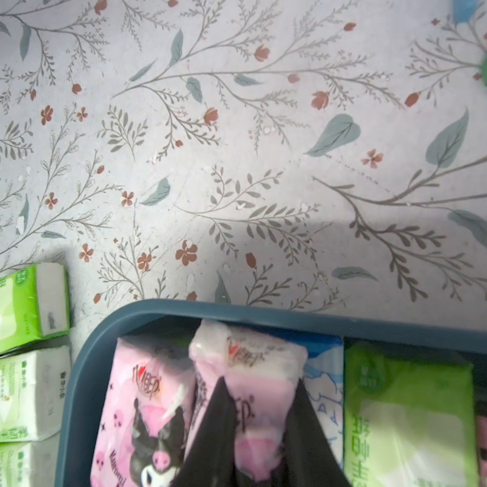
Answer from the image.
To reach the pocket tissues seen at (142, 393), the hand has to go left.
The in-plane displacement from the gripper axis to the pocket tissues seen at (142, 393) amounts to 5.1 cm left and 2.2 cm down.
